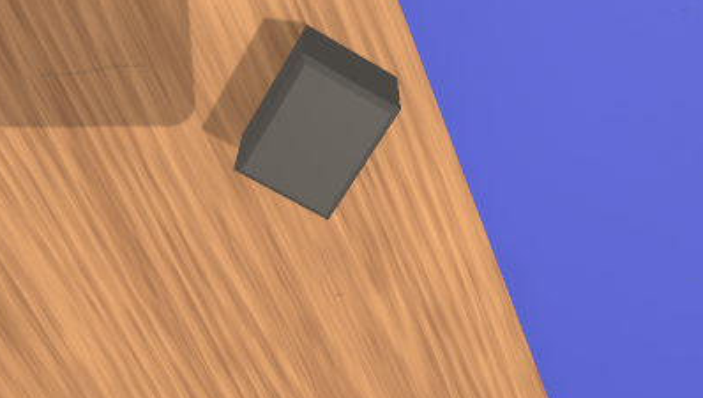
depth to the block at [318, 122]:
199 mm
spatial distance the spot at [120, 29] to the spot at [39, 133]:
30 mm
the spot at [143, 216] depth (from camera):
232 mm
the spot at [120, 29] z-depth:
214 mm
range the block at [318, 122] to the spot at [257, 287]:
55 mm
